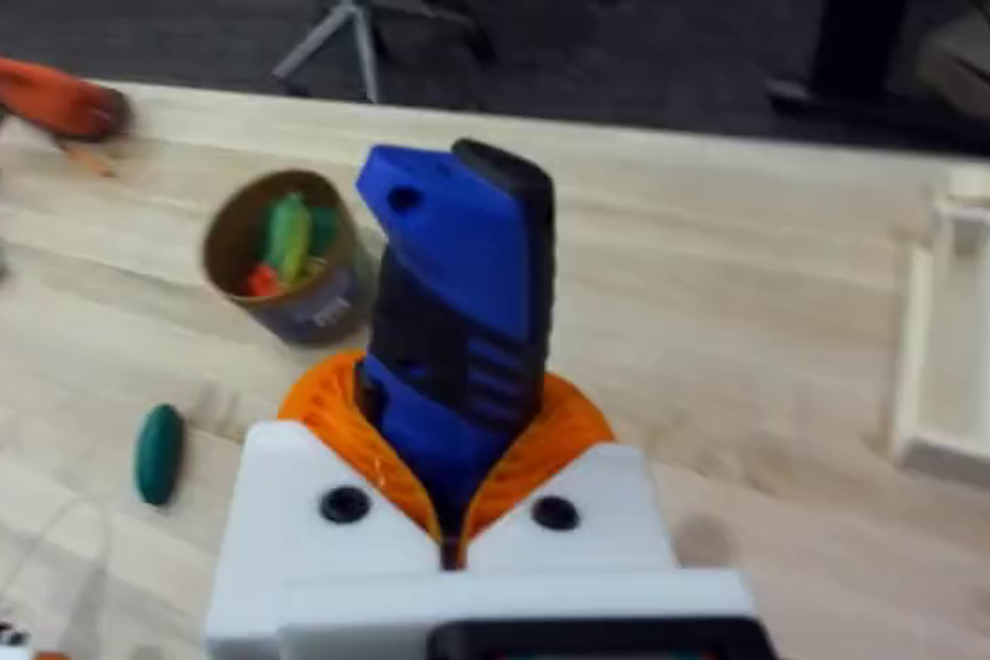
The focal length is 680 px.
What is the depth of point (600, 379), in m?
0.545
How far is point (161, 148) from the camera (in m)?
0.835
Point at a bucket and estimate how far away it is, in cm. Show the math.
Position in the image: (311, 313)
Endpoints: (233, 195), (358, 321)
Size in the image = sqrt((358 - 233)^2 + (321 - 195)^2) = 177 px
True size ≈ 16.2 cm
Distance = focal length * true size / size in the image = 680 * 16.2 / 177 = 62.2 cm
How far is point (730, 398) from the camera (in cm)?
51.1
